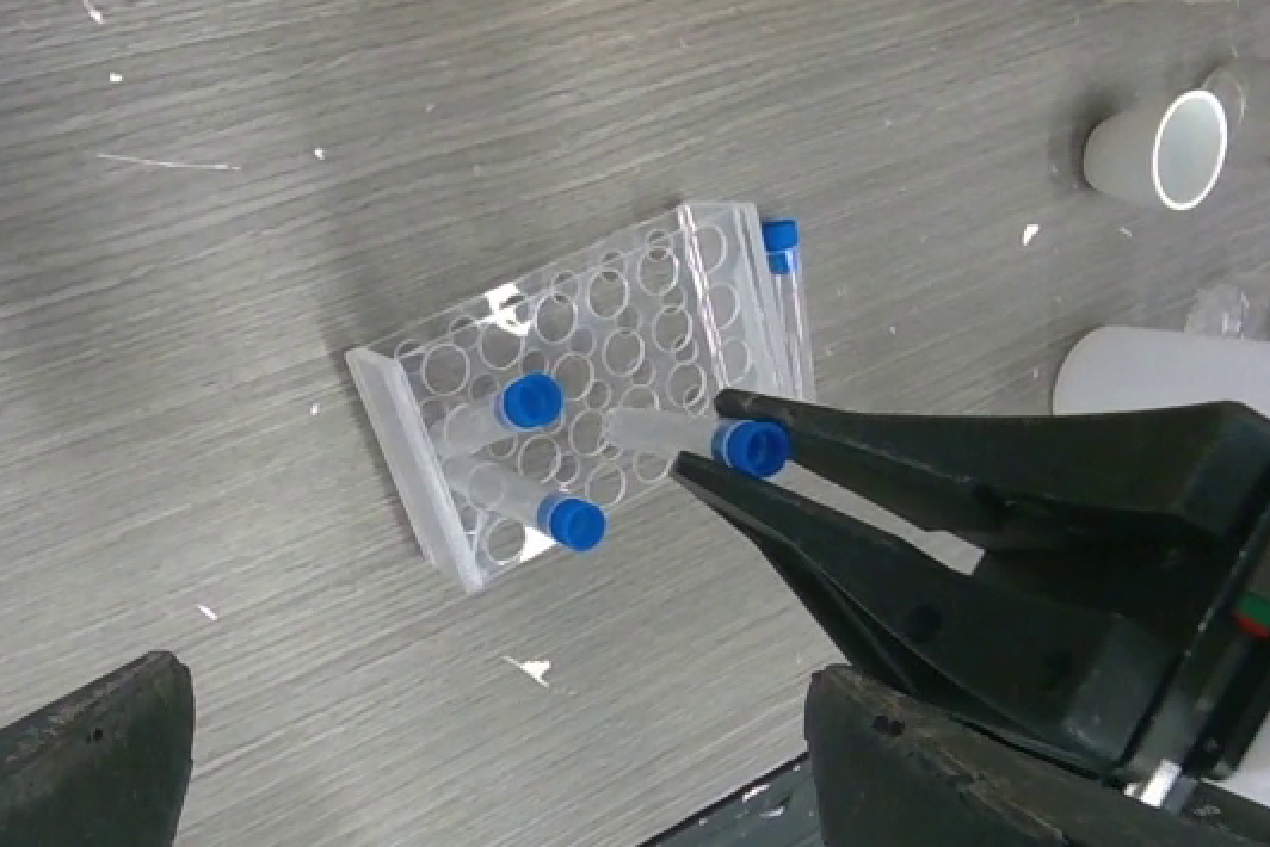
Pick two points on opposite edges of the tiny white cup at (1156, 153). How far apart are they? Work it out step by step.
True span: about 3.9 cm
Edges: (1156, 101), (1156, 203)
Span in the image = 203 - 101 = 102 px
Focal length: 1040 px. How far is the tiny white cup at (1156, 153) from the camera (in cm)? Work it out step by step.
Depth = focal length * true span / span in the image = 1040 * 3.9 / 102 = 39.8 cm
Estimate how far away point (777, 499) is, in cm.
23.2
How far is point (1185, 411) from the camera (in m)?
0.175
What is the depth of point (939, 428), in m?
0.215
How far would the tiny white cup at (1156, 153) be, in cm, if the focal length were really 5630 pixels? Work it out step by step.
Depth = focal length * true span / span in the image = 5630 * 3.9 / 102 = 215.3 cm
